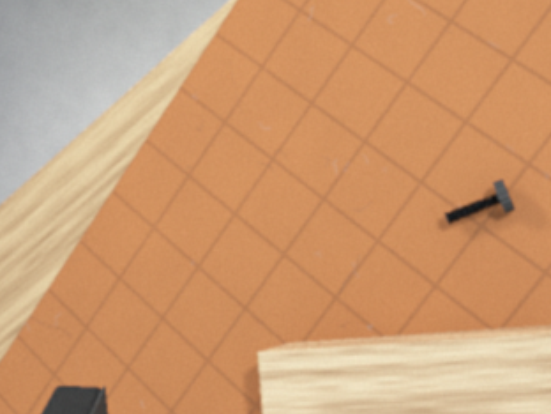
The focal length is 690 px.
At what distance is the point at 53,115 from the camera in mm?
1505

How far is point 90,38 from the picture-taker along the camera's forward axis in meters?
1.484

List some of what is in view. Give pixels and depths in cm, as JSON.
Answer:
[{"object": "bolt", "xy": [483, 204], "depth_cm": 24.6}, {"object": "block", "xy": [415, 393], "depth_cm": 22.4}]

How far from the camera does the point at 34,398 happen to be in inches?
12.73

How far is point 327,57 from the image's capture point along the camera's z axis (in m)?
0.282

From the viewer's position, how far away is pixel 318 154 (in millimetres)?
280
